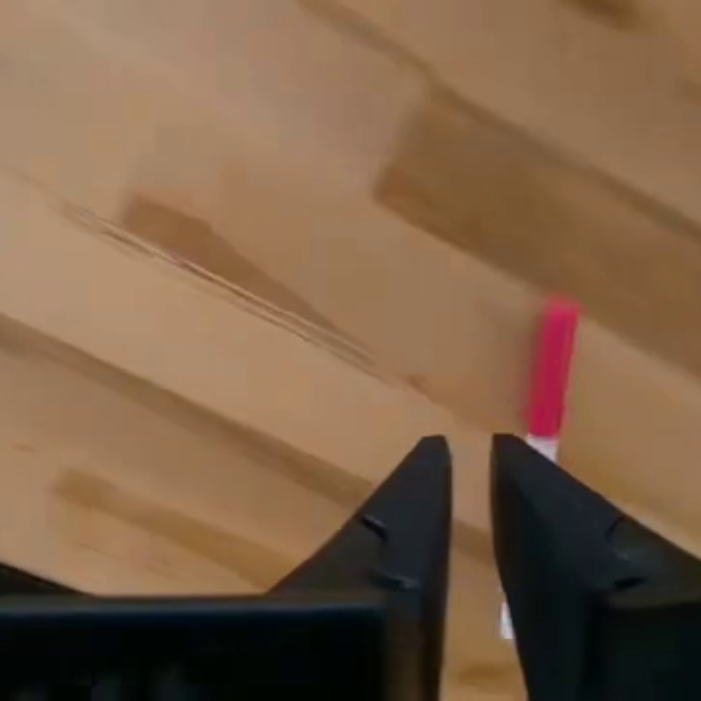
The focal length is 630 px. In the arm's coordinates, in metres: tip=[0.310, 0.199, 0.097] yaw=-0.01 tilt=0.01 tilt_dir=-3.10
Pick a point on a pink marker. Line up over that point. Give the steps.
Pink marker: pixel (555, 339)
Where the gripper would land: (451, 292)
Offset right in the picture ≈ 0.036 m
Offset up in the picture ≈ -0.017 m
Picture right, in the arm's axes = (cos(yaw), sin(yaw)) = (cos(-0.01), sin(-0.01)) = (1.000, -0.010)
Picture up, in the arm's axes = (-sin(yaw), cos(yaw)) = (0.010, 1.000)
Move = offset right × picture right + offset up × picture up = 0.036 × (1.000, -0.010) + (-0.017) × (0.010, 1.000) = (0.036, -0.017) m
Goal = tip + move = (0.310, 0.199) + (0.036, -0.017) = (0.346, 0.182) m
Distance to move = √(0.036² + (-0.017)²) = 0.040 m
Lined up before moving (within 0.02 m)? 0.040 ≥ 0.02, so no
